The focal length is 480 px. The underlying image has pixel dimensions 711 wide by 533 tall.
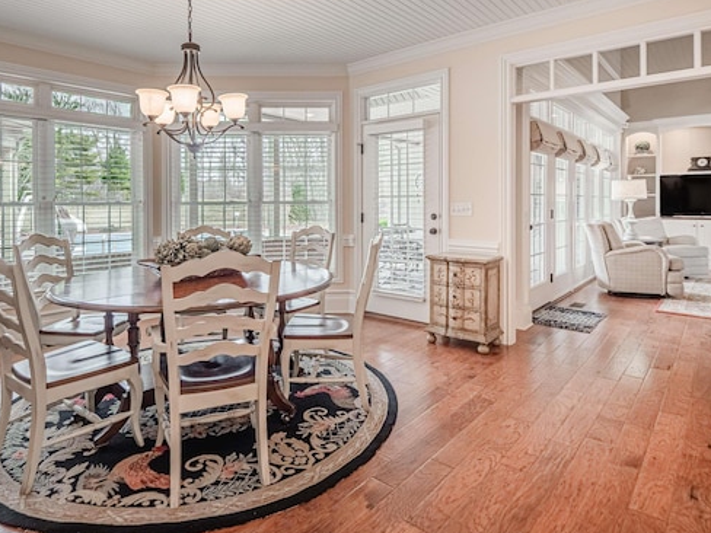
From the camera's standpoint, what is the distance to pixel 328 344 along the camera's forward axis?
2.81 meters

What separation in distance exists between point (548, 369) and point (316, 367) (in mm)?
1761

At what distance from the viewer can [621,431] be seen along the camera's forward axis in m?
2.63

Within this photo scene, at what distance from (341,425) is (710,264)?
28.4 feet

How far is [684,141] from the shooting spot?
29.9 ft

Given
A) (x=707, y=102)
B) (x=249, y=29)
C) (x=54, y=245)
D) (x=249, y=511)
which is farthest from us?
(x=707, y=102)

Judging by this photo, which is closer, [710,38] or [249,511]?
[249,511]

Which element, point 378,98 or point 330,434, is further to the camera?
point 378,98

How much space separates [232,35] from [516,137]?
9.07 ft

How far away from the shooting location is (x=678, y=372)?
139 inches

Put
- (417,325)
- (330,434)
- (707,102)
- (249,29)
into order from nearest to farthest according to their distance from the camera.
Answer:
(330,434) → (249,29) → (417,325) → (707,102)

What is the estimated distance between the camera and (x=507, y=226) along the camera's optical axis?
169 inches

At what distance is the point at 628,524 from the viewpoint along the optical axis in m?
1.88

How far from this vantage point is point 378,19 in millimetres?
3976

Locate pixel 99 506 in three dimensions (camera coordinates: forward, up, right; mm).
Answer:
(2007, -989, -1057)

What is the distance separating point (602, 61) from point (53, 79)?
4893 millimetres

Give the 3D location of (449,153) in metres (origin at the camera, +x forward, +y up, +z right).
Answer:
(4.62, 1.10, 0.91)

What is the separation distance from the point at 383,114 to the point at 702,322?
3972mm

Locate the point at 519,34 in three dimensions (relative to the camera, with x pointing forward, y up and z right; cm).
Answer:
(406, 201, 141)

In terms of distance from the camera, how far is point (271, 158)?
535cm

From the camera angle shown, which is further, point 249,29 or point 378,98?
point 378,98

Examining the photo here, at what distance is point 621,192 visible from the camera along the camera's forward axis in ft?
25.6

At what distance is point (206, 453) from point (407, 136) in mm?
3660
